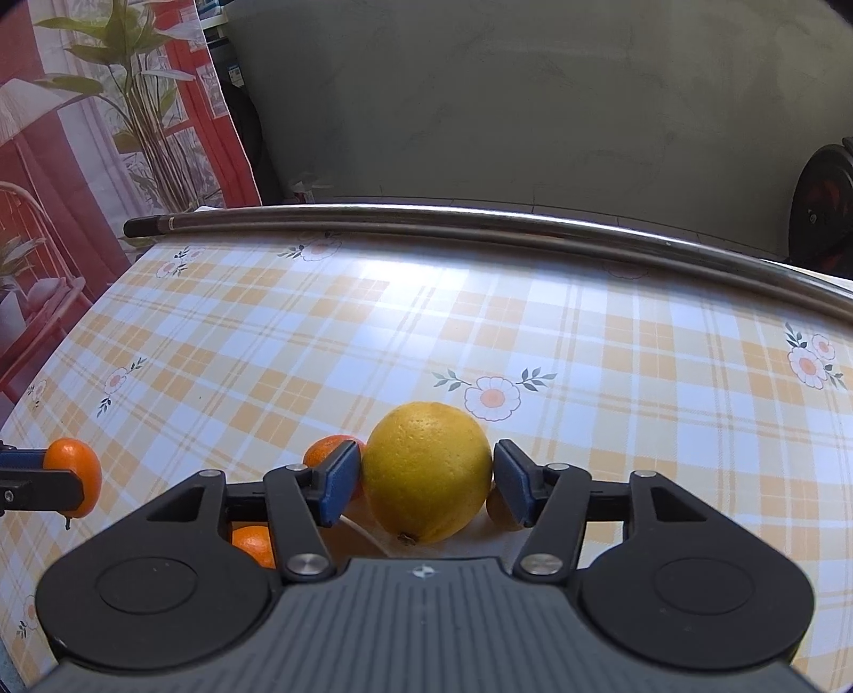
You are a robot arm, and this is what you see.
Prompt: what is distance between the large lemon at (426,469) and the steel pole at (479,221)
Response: 23.4 centimetres

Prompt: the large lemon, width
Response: 5.2 centimetres

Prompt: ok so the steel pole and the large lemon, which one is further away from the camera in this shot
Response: The steel pole

